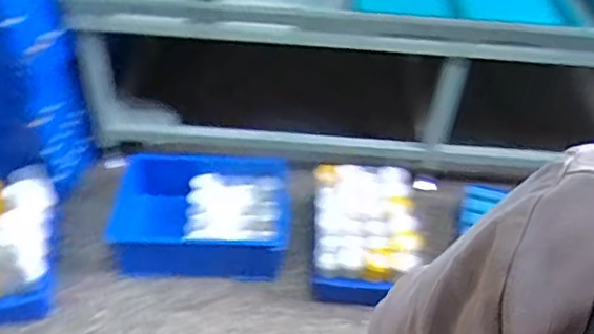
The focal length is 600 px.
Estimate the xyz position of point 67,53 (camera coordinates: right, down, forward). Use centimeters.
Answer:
(-61.7, -30.7, 161.1)

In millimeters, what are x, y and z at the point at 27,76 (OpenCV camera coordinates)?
(-686, -232, 1525)

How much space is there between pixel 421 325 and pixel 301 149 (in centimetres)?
162.5

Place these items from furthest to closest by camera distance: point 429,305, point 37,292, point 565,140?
point 565,140 → point 37,292 → point 429,305

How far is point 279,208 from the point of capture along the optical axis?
1733 mm

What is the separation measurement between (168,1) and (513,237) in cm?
146.9

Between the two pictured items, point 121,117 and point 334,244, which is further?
point 121,117

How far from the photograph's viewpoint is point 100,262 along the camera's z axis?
69.19 inches

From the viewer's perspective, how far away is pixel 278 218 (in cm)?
171.4

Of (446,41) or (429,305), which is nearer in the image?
(429,305)

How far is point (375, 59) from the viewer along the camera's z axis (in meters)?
1.70

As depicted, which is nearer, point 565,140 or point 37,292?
point 37,292

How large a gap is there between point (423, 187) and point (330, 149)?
324mm

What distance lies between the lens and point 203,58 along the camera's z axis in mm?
1775

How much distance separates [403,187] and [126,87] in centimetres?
90.9

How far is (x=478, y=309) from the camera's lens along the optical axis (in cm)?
22.9

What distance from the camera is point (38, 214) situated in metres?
1.60

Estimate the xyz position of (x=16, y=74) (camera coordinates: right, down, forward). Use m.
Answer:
(-0.703, -0.233, 1.498)

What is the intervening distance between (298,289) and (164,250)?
0.37 meters

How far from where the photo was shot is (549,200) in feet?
0.71

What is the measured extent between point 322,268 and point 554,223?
1.41 meters

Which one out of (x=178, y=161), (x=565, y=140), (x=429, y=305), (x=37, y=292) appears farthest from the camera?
(x=565, y=140)

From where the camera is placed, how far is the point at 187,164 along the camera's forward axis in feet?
5.83
